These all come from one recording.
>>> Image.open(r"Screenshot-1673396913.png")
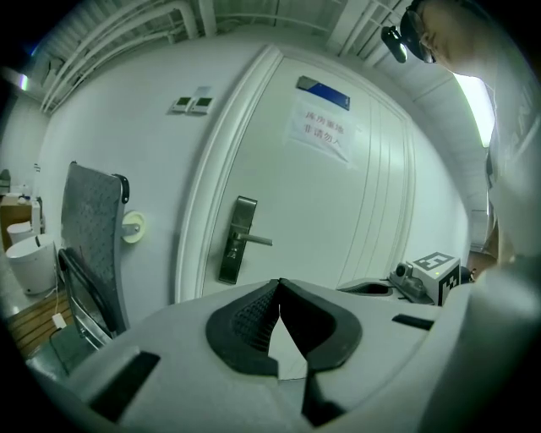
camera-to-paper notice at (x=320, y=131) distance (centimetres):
47.7
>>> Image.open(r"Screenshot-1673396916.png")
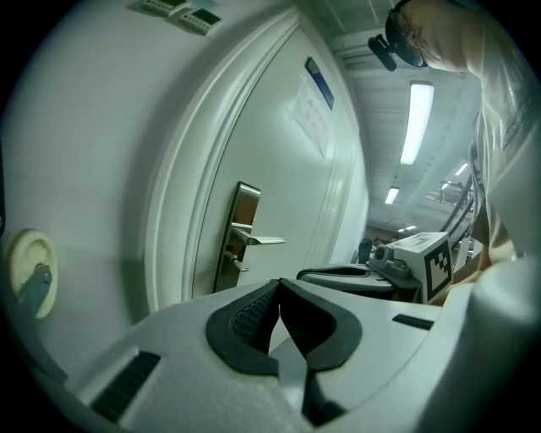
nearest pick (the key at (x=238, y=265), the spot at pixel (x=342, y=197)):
key at (x=238, y=265)
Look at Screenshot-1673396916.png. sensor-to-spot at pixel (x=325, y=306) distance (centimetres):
5.8
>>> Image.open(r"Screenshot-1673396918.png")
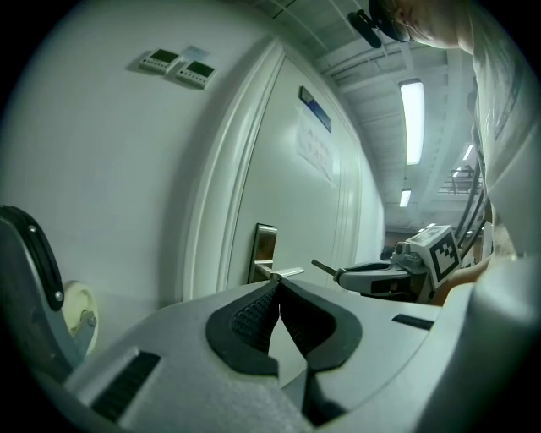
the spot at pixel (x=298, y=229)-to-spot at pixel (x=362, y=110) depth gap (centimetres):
56.4
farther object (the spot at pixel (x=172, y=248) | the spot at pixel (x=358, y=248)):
spot at pixel (x=358, y=248)
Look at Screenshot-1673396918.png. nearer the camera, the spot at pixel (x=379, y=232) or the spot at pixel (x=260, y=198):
spot at pixel (x=260, y=198)
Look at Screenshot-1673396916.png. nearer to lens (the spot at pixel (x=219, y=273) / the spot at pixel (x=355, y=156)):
spot at pixel (x=219, y=273)
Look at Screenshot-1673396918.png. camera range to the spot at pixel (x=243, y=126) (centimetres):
28.3
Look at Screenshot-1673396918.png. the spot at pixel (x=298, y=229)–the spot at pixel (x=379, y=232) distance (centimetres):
293.4
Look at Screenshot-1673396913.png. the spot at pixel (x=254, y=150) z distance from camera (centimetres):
45.4
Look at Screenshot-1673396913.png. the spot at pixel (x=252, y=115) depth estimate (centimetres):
44.7
